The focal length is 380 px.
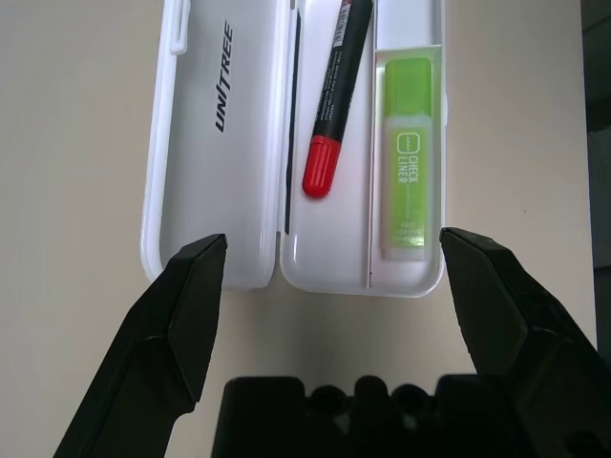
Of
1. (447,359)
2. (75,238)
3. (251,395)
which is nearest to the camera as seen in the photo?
(251,395)

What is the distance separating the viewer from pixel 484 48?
214 millimetres

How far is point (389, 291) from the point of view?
0.648 ft

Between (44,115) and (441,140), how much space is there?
267 millimetres

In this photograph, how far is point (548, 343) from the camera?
71 mm

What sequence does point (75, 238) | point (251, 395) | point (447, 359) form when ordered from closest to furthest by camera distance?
point (251, 395), point (447, 359), point (75, 238)

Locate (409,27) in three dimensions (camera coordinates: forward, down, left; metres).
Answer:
(0.222, -0.121, -0.061)

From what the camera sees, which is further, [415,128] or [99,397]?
[415,128]

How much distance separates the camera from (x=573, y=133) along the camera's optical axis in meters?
0.197

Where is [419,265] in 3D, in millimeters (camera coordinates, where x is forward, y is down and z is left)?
(198, 18, -60)

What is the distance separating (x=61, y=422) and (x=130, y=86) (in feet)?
0.716

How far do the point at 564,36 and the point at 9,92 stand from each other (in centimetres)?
36.5

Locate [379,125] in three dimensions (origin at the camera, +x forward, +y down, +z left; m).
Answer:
(0.214, -0.060, -0.042)

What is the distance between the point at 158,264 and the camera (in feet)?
0.431

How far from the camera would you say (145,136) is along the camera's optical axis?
246mm

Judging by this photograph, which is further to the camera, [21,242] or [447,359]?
[21,242]

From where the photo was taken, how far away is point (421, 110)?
20.3cm

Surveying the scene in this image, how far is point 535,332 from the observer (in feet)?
0.237

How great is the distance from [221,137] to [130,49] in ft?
0.474

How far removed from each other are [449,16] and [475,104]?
0.058 m

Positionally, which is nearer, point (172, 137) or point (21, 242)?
point (172, 137)

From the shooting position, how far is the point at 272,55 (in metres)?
0.216

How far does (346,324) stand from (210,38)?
0.155m
